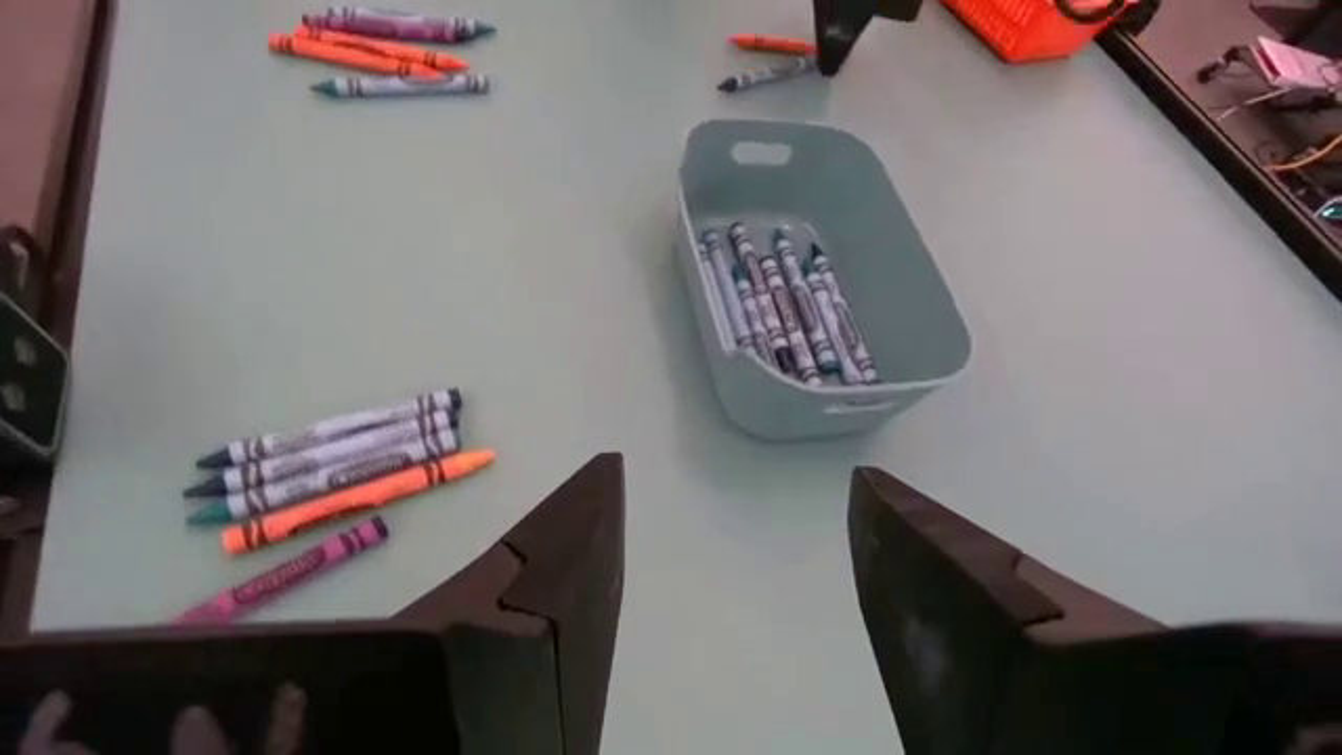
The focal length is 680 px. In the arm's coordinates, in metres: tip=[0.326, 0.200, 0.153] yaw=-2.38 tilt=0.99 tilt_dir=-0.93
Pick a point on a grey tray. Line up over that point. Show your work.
Grey tray: at (923, 338)
Spot straight below the gripper: (635, 686)
Gap right in the picture ≈ 0.119 m
Gap up in the picture ≈ 0.144 m
Picture right, in the arm's axes = (cos(yaw), sin(yaw)) = (cos(-2.38), sin(-2.38)) = (-0.724, -0.690)
Picture up, in the arm's axes = (-sin(yaw), cos(yaw)) = (0.690, -0.724)
Move = gap right × picture right + gap up × picture up = 0.119 × (-0.724, -0.690) + 0.144 × (0.690, -0.724) = (0.013, -0.186) m
New position = tip + move = (0.326, 0.200) + (0.013, -0.186) = (0.339, 0.014) m
Length of the move = √(0.013² + (-0.186)²) = 0.186 m
Lined up before the move (within 0.02 m)? 0.186 ≥ 0.02, so no
